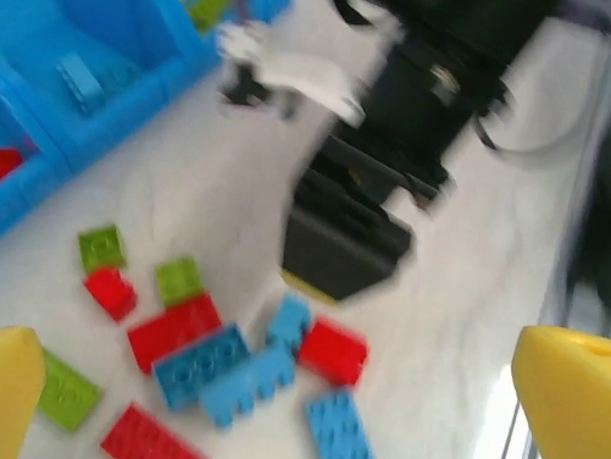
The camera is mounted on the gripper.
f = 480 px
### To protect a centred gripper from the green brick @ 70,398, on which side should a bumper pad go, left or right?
left

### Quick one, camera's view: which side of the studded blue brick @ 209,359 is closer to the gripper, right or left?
right

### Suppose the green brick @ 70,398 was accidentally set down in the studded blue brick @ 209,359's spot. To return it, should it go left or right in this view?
left

